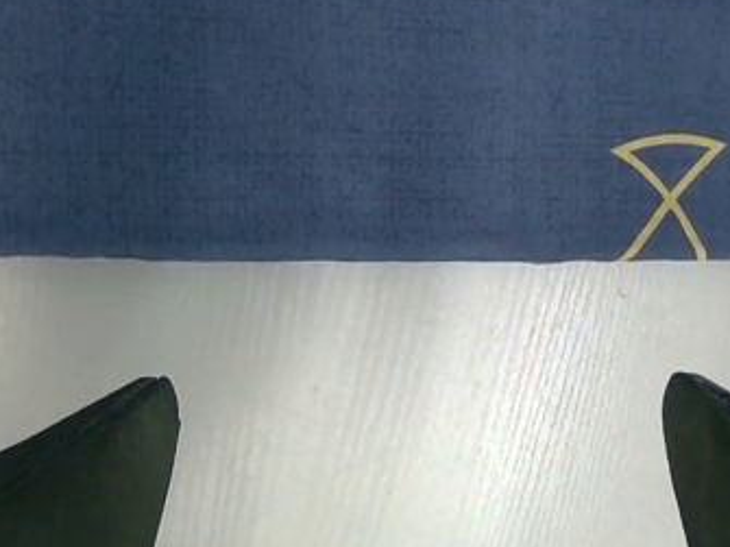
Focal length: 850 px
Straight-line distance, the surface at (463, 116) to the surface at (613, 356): 11.7 cm.
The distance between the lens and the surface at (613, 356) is 34.7 cm.
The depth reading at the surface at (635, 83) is 33.0 cm.
